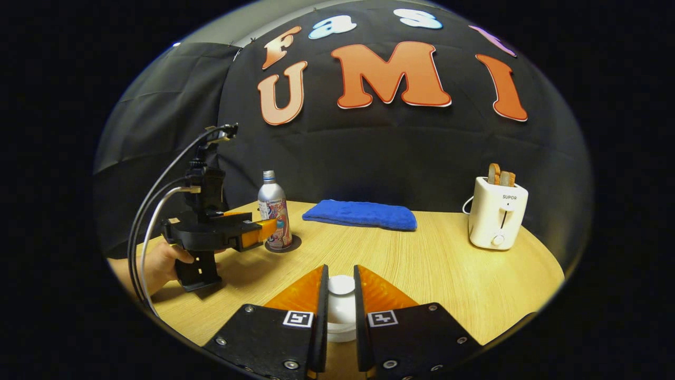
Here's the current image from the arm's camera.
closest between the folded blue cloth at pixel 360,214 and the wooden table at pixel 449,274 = wooden table
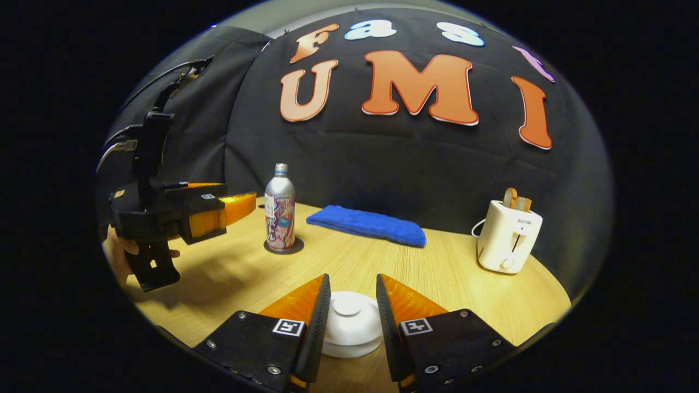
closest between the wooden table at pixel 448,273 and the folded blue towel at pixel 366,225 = wooden table
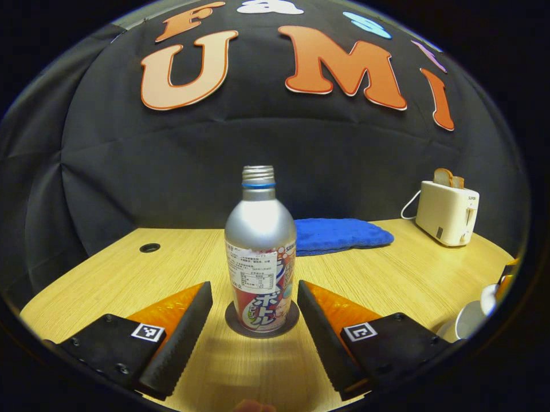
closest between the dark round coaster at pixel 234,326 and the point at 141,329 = point at 141,329
